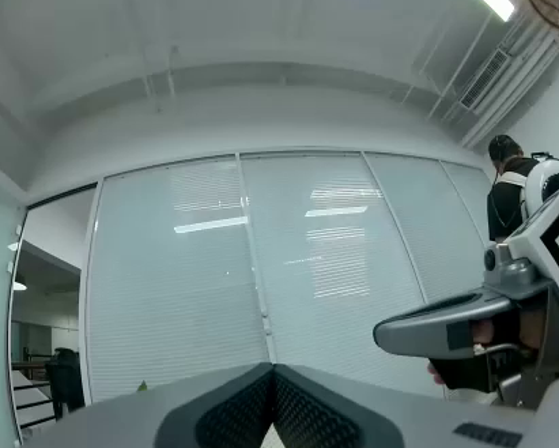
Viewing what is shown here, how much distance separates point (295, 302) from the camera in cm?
108.3

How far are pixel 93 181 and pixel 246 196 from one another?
4.155ft

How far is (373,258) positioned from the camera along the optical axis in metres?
1.299

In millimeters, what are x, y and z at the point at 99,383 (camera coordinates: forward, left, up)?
(688, 1021, -838)

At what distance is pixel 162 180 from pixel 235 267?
0.875m

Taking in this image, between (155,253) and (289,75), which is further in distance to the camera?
(289,75)

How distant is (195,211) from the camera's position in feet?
4.253

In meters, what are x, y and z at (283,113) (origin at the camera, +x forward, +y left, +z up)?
(1.934, -0.043, 1.066)

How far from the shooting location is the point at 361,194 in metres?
1.569

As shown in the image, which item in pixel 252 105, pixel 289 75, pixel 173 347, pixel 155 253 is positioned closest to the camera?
pixel 173 347

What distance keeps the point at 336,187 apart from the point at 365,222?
0.345 metres

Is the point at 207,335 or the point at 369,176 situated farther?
the point at 369,176

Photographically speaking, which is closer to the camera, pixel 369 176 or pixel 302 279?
pixel 302 279

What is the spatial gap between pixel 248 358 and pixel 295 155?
1493 millimetres

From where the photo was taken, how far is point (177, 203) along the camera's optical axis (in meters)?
1.313

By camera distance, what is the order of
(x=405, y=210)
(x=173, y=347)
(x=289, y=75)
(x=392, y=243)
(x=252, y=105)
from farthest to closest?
(x=289, y=75) > (x=252, y=105) > (x=405, y=210) > (x=392, y=243) > (x=173, y=347)

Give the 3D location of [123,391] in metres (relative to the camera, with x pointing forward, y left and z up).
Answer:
(0.699, 0.860, -0.864)

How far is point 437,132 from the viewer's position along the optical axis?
2.431 meters

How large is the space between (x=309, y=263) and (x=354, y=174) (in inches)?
35.34

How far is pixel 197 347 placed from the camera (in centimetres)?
89.4

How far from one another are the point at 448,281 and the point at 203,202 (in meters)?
1.900

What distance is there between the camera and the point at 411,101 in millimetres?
2595

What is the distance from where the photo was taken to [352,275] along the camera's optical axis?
3.987 ft
